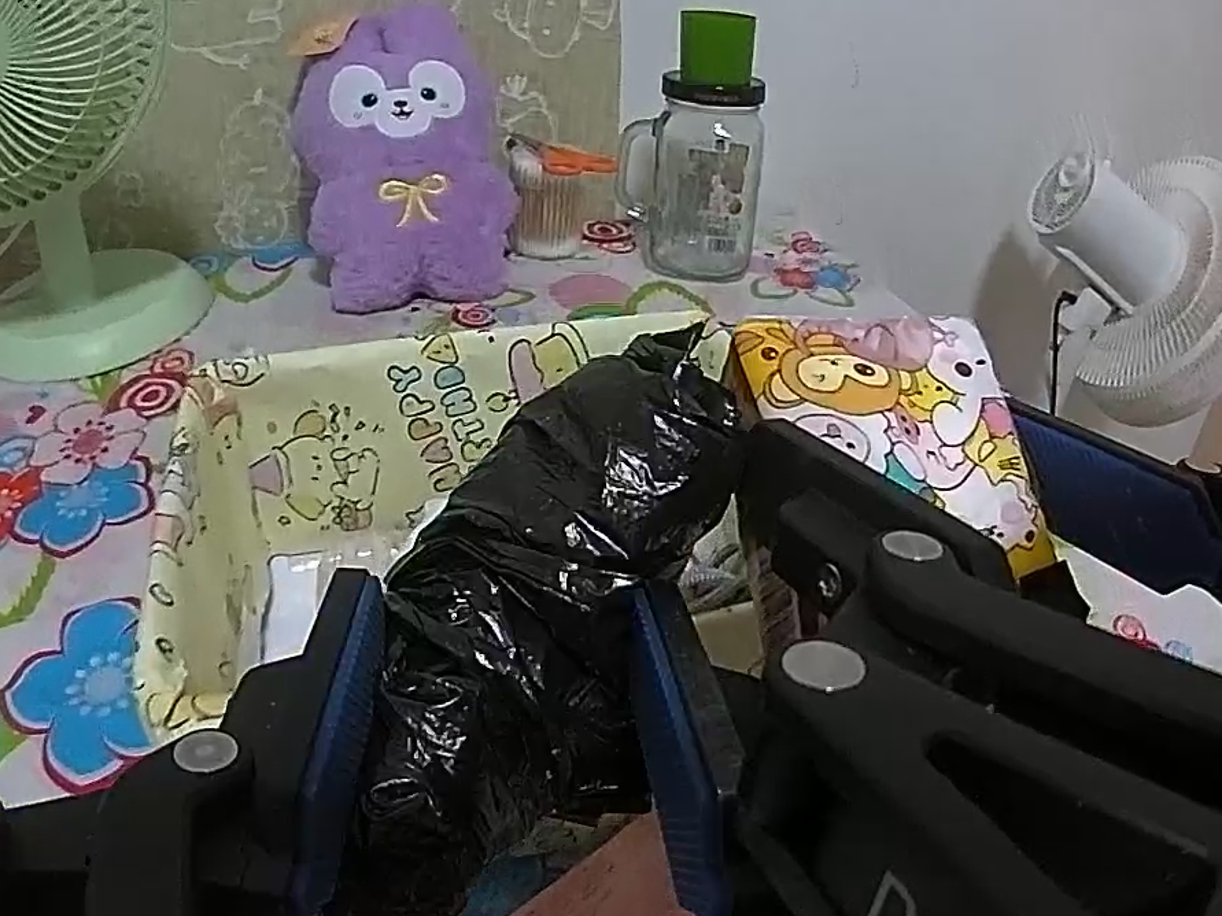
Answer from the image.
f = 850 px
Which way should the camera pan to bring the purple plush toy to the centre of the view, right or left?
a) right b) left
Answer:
b
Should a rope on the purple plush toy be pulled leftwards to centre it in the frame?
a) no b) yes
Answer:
a
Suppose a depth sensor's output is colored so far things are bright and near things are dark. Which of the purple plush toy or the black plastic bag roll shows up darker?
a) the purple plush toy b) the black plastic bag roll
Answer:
b
